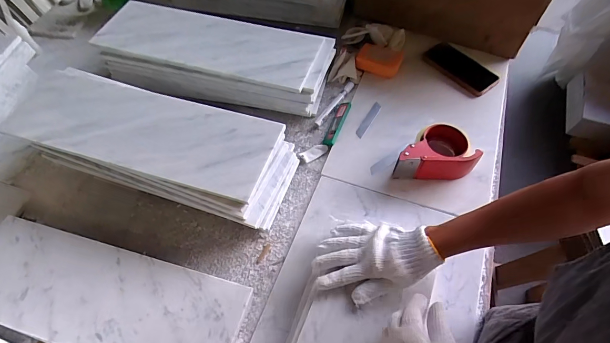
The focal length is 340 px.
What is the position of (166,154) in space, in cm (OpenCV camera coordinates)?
(-21.8, -2.5, 54.7)

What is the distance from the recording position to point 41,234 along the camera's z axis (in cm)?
58.5

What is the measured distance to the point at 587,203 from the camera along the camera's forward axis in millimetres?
359

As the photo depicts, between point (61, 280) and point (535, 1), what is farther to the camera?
point (535, 1)

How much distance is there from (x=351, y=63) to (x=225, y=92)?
28.3 centimetres

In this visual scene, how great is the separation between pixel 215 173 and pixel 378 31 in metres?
0.504

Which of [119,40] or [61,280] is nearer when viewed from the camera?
[61,280]

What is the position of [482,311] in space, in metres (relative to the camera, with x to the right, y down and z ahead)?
(0.275, 0.217, 0.509)

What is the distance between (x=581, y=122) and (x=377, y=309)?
4.868ft

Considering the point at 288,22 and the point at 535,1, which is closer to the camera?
the point at 535,1

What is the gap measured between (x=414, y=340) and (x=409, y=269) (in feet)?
0.350

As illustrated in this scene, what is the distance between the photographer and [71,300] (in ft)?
1.713

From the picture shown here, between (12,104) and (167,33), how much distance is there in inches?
14.86

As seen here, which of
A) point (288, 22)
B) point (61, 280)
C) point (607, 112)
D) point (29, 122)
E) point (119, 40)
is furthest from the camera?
point (607, 112)

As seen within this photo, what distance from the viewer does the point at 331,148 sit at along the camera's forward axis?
2.183 ft

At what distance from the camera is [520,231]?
393mm

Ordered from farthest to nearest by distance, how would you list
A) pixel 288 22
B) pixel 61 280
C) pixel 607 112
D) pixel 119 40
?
pixel 607 112, pixel 288 22, pixel 119 40, pixel 61 280

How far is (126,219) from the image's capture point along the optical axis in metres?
0.615

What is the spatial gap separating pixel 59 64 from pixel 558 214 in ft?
3.716

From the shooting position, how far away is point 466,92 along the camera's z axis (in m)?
0.729

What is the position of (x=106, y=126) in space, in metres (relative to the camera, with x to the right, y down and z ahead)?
(-0.333, -0.074, 0.587)

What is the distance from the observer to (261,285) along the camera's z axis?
0.544 m

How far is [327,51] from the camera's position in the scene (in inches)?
27.63
